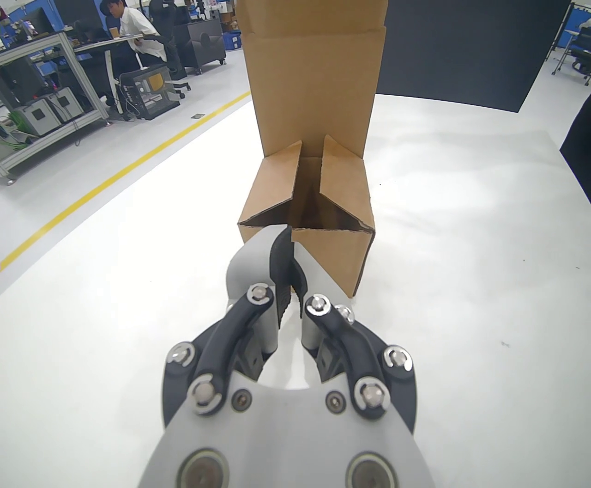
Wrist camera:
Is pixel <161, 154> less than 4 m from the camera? yes
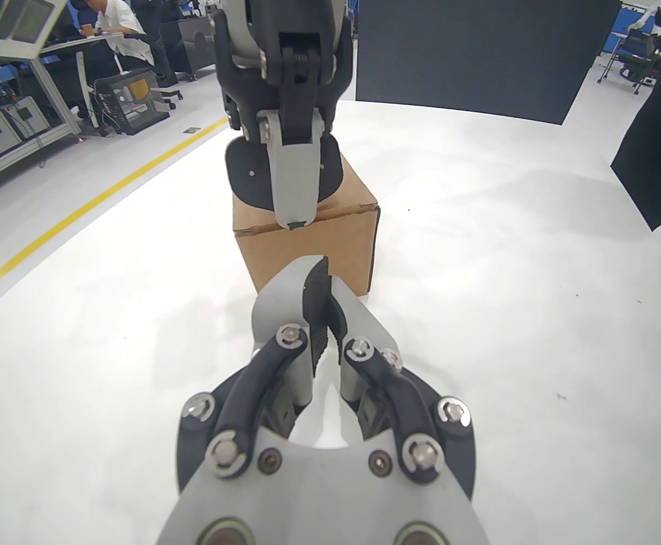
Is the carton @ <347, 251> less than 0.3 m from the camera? yes
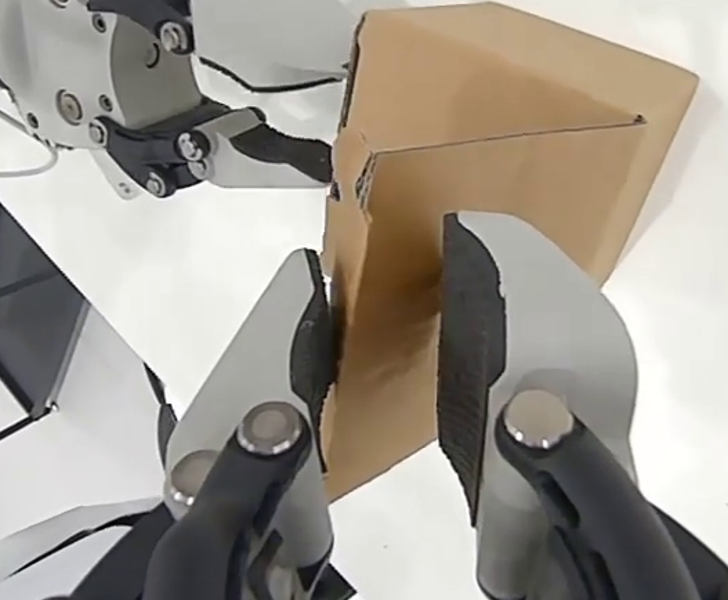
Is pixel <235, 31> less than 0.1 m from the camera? no
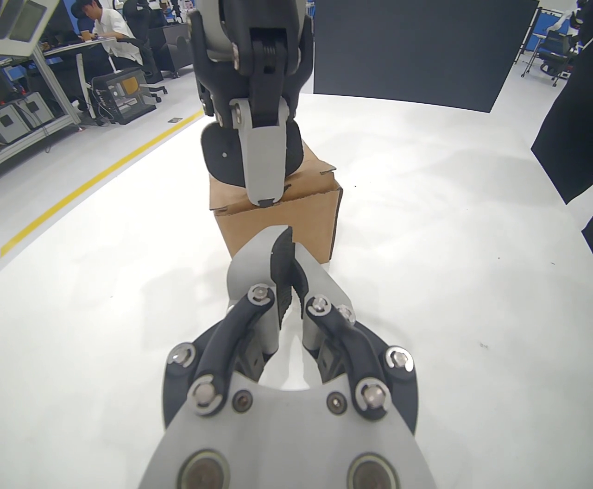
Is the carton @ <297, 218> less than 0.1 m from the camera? no
